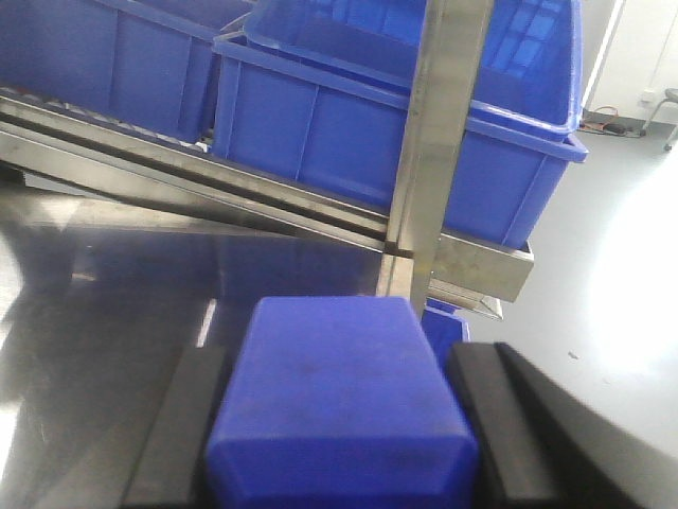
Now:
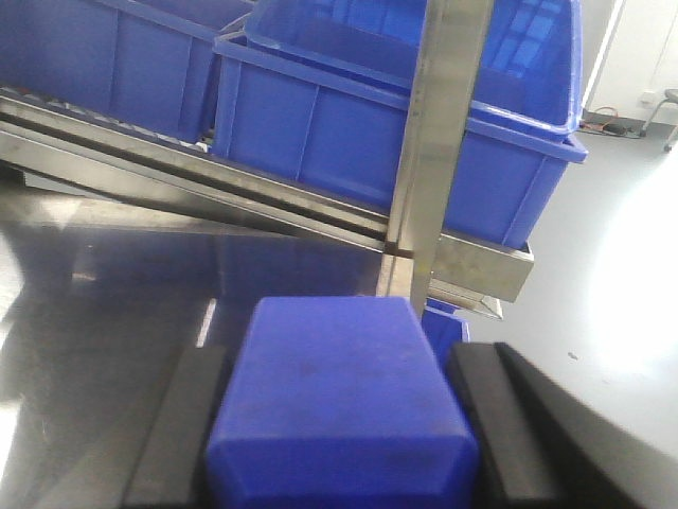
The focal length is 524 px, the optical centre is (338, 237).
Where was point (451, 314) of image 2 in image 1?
[451, 314]
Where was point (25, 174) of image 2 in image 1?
[25, 174]
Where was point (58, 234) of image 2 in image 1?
[58, 235]
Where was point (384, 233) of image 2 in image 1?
[383, 233]
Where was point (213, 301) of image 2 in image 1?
[213, 301]
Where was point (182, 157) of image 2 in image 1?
[182, 157]
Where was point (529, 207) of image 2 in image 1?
[529, 207]
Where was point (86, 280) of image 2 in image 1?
[85, 280]
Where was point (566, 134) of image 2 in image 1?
[566, 133]
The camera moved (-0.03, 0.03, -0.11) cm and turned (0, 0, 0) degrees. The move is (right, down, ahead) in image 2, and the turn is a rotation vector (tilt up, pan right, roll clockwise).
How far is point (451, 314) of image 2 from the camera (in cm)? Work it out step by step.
In image 1: (451, 314)
Lens distortion: small
Without the rotation = (451, 314) rotated by (0, 0, 0) degrees = (451, 314)
Disparity in x = 451 − 451 = 0 px, too small to triangulate
Depth by eye ≈ 120.7 cm
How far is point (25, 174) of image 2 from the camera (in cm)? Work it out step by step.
In image 1: (25, 174)
Lens distortion: small
Without the rotation = (25, 174) rotated by (0, 0, 0) degrees = (25, 174)
Disparity in x = 25 − 25 = 0 px, too small to triangulate
Depth by eye ≈ 68.4 cm
